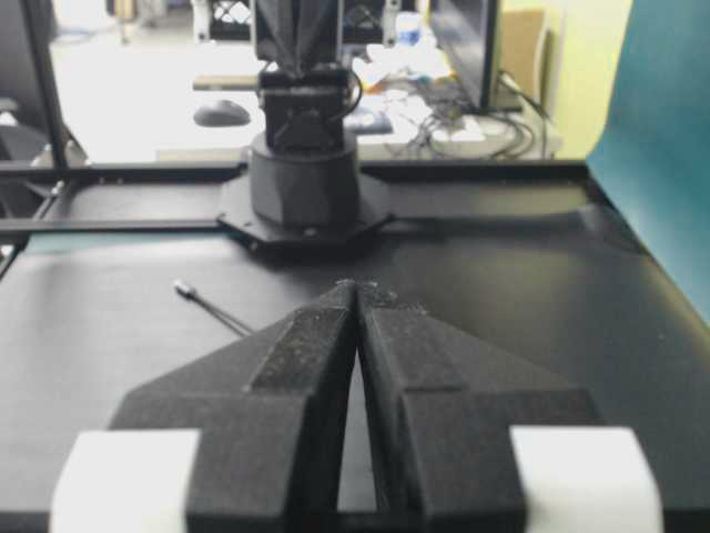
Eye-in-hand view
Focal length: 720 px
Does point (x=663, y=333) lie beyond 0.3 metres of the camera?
yes
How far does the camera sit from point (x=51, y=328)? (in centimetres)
I'd say 47.9 centimetres.
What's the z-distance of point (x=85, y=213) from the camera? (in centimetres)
About 64.6 centimetres from the camera.
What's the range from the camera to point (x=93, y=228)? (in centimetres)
59.9 centimetres or so.
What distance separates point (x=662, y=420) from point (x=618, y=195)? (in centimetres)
About 30.1 centimetres apart.
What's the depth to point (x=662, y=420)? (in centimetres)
It's roughly 42.1 centimetres from the lens.
